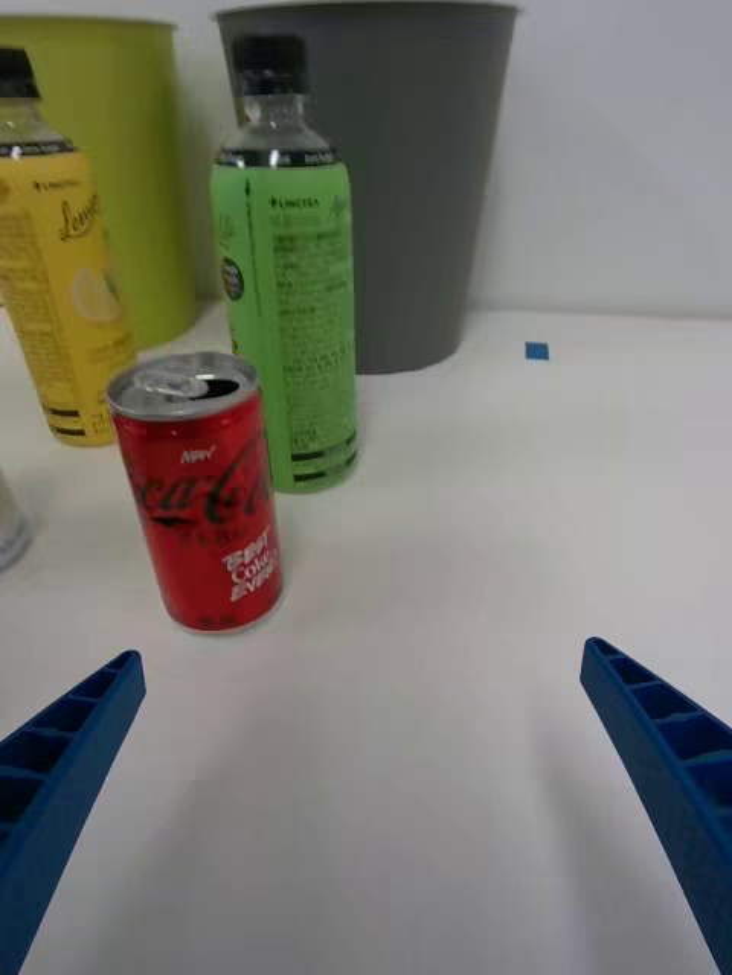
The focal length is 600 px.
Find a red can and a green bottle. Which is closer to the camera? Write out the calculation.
Red can: pixel (200, 495), depth ~ 20.7 cm
Green bottle: pixel (292, 322), depth ~ 27.6 cm
Compare the depths: 20.7 < 27.6
Answer: red can
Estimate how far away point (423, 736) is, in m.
0.209
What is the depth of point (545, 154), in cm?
52.0
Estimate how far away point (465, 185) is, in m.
0.406
